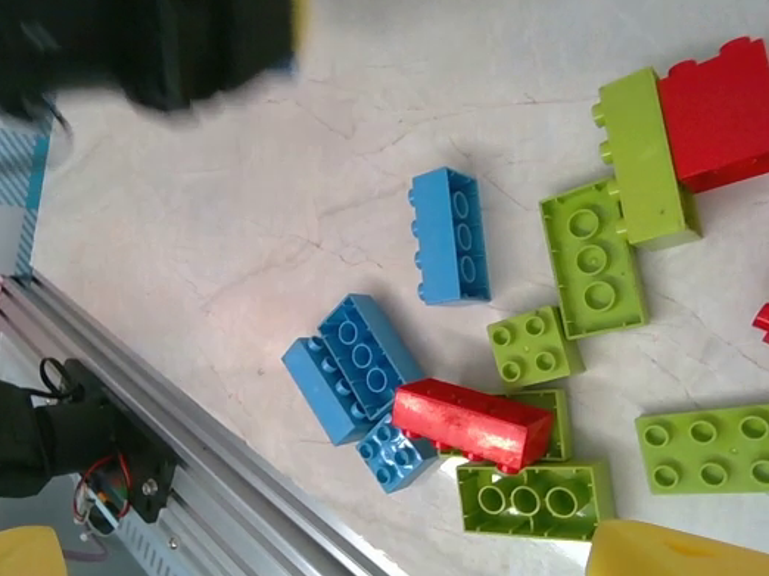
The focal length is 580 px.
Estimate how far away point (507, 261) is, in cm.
28.3
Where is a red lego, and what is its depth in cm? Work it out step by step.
Position in the image: (725, 128)
Edges: (708, 60), (738, 181)
Span in the image = √((738 - 708)² + (181 - 60)²) = 125 px
Actual span ≈ 4.4 cm
Distance from the camera = focal length · actual span / span in the image = 580 · 4.4 / 125 = 20.4 cm
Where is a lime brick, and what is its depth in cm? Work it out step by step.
Position in the image: (722, 451)
Edges: (713, 410), (715, 493)
Span in the image = √((715 - 713)² + (493 - 410)²) = 83 px
Actual span ≈ 3.1 cm
Distance from the camera = focal length · actual span / span in the image = 580 · 3.1 / 83 = 21.7 cm
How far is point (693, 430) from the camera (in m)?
0.223
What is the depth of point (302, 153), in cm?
37.5
